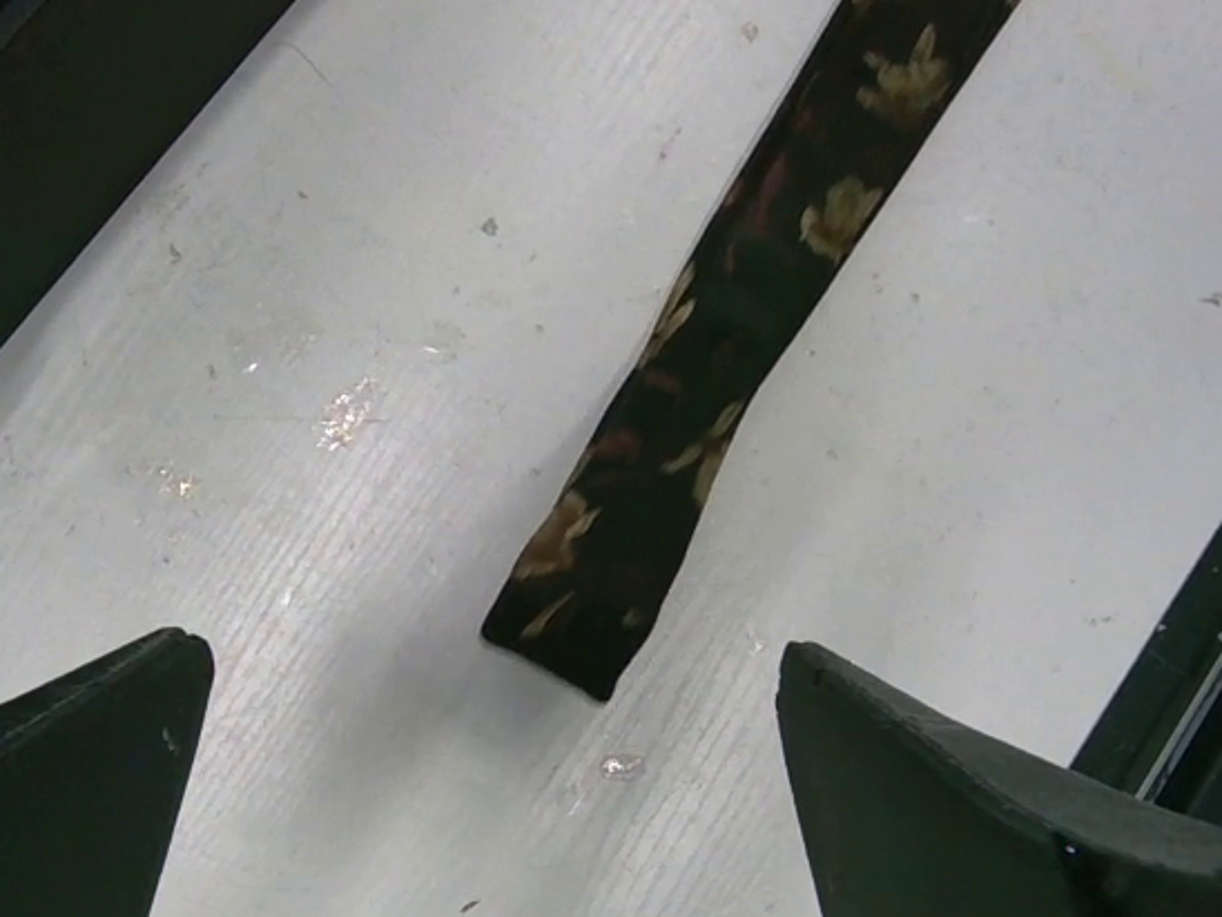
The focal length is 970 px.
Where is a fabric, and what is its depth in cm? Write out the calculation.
Position in the image: (897, 45)
Opposite edges: (678, 279), (788, 342)
Span in the image = √((788 − 678)² + (342 − 279)²) = 127 px
Actual span ≈ 3.6 cm
Distance from the camera = focal length × actual span ÷ span in the image = 970 × 3.6 ÷ 127 = 27.5 cm
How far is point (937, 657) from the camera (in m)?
0.272
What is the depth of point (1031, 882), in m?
0.074
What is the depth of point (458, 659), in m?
0.264
